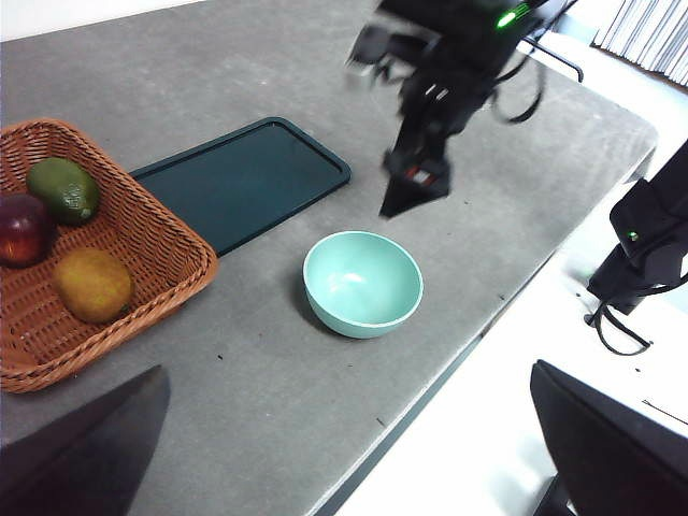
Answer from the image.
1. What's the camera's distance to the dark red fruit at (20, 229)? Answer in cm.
43.7
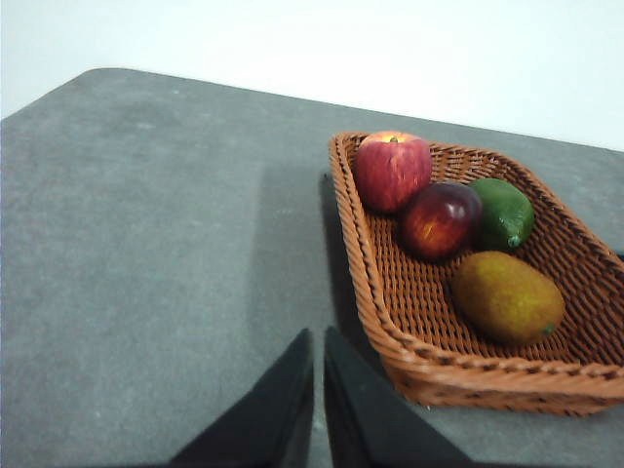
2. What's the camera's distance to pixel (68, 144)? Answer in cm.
43.7
